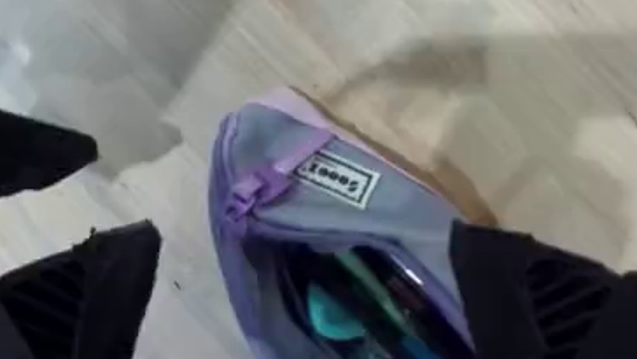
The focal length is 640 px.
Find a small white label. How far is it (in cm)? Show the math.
Position in the image: (329, 174)
Edges: (305, 163), (371, 191)
Size in pixels = sqrt((371 - 305)^2 + (191 - 163)^2) = 72 px
Real size: about 3.2 cm
Distance from the camera = focal length * real size / size in pixels = 640 * 3.2 / 72 = 28.4 cm
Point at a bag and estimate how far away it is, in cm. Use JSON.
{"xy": [329, 223], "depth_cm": 26.5}
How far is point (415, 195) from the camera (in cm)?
29.4
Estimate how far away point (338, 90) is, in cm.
33.7
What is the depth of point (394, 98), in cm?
33.2
